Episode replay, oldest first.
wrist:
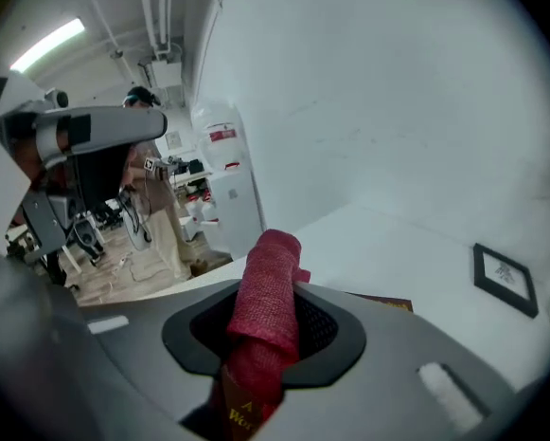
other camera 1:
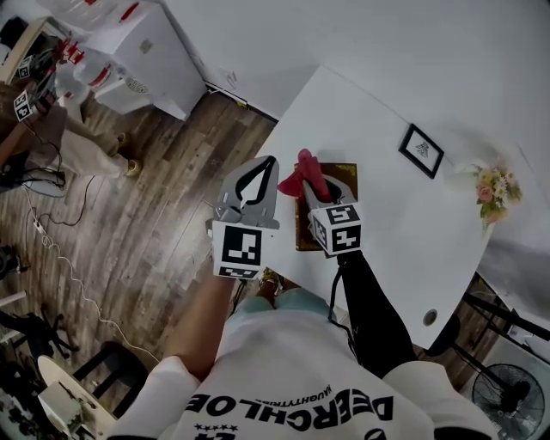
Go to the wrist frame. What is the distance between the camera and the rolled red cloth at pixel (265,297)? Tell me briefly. The rolled red cloth at pixel (265,297) sits about 74 millimeters away.
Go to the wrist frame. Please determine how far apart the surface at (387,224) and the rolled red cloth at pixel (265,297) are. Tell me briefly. About 325 millimeters.
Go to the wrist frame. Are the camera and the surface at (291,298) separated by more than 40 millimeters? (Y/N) Y
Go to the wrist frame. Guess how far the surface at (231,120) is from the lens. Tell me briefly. Roughly 755 millimeters.
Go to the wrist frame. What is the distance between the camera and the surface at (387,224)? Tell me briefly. 275 millimeters.
